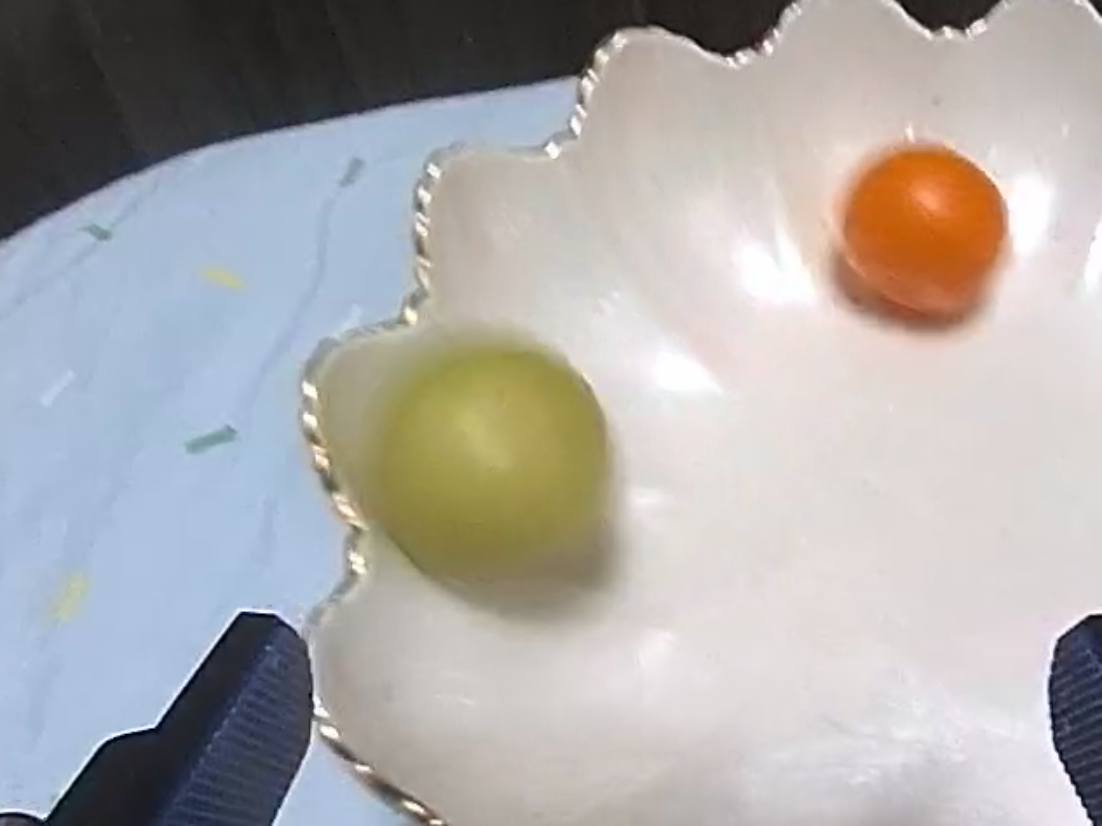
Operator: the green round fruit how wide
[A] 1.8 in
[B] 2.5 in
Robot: [A]
